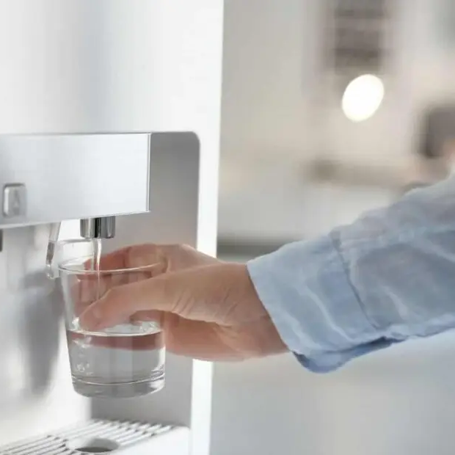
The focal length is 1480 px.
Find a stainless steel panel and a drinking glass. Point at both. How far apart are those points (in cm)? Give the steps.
Stainless steel panel: at (40, 179), depth ≈ 98.7 cm
Drinking glass: at (108, 346), depth ≈ 111.2 cm
Gap in the image plane ≈ 13.0 cm
Depth gap = 111.2 - 98.7 = 12.5 cm
Straight-line distance = √(gap in the image plane² + depth gap²) = √(13.0² + 12.5²) = 18.0 cm
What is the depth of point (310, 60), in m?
1.610
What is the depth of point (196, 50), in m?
1.146
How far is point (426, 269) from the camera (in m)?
1.058
